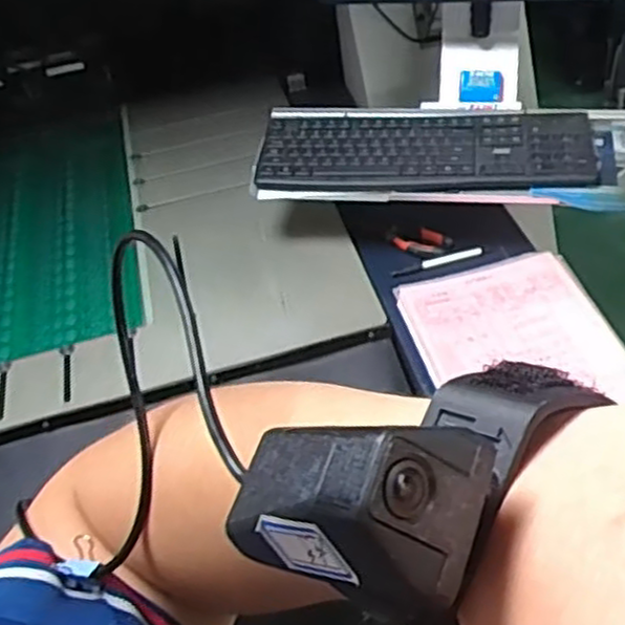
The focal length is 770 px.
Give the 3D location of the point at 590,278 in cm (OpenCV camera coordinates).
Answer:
(79.7, -9.8, 214.8)

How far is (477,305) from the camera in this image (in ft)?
3.160

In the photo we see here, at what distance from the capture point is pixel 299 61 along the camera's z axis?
58.92 inches

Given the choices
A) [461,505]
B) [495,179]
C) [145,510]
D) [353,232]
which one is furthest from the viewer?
[353,232]

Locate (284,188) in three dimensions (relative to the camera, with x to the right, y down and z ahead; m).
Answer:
(-0.036, -0.167, 1.042)

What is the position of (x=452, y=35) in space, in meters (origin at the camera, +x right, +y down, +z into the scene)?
(0.201, -0.397, 1.090)

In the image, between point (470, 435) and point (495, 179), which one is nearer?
point (470, 435)

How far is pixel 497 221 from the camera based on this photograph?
1061 millimetres

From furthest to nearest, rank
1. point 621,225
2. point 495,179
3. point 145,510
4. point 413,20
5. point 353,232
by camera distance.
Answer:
point 621,225 → point 413,20 → point 353,232 → point 495,179 → point 145,510

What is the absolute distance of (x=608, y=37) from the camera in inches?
101.06

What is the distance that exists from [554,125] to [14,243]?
821 mm

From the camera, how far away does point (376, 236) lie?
3.537 feet

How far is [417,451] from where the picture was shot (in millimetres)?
133

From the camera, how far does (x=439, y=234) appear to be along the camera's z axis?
1073 millimetres

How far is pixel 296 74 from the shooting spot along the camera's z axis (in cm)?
144.6

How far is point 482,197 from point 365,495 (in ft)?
2.972

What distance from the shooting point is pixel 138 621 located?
27.5cm

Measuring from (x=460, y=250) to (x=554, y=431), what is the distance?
0.904m

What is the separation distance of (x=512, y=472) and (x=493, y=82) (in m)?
0.998

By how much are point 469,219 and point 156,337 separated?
46.2 cm

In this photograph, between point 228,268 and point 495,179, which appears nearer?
point 495,179

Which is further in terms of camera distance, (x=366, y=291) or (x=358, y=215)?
(x=358, y=215)

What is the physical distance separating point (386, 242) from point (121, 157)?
1.805 feet
